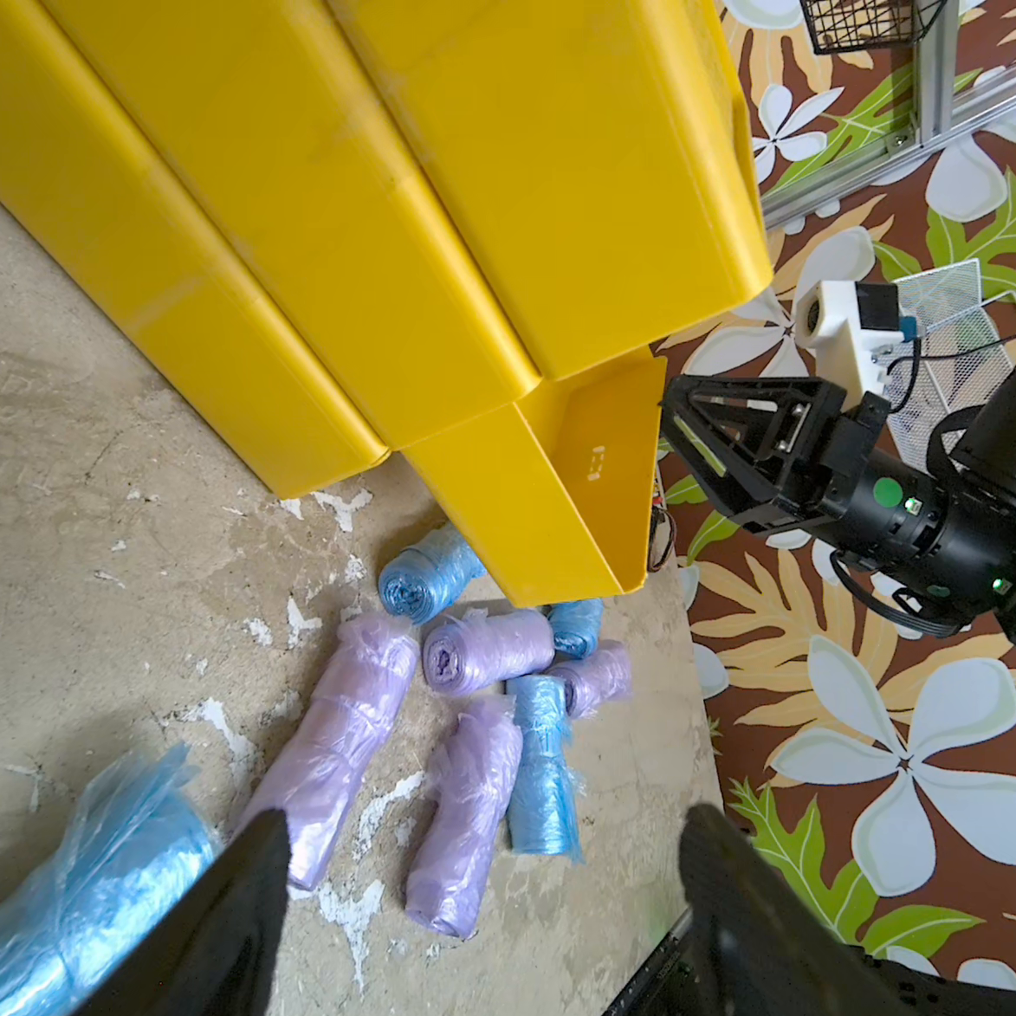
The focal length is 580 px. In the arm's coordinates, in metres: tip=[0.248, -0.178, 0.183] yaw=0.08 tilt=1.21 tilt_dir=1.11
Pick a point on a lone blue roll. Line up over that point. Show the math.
Lone blue roll: at (30, 928)
Where the gripper would land: (107, 834)
Error right in the picture ≈ -0.013 m
Error up in the picture ≈ -0.020 m
Picture right, in the arm's axes = (cos(yaw), sin(yaw)) = (cos(0.08), sin(0.08)) = (0.997, 0.080)
Picture up, in the arm's axes = (-sin(yaw), cos(yaw)) = (-0.080, 0.997)
Move = error right · picture right + error up · picture up = -0.013 · (0.997, 0.080) + (-0.020) · (-0.080, 0.997) = (-0.011, -0.021) m
New position = tip + move = (0.248, -0.178) + (-0.011, -0.021) = (0.237, -0.199) m
Distance to move = √((-0.011)² + (-0.021)²) = 0.024 m
Lined up to begin with (within 0.02 m)? 0.024 ≥ 0.02, so no
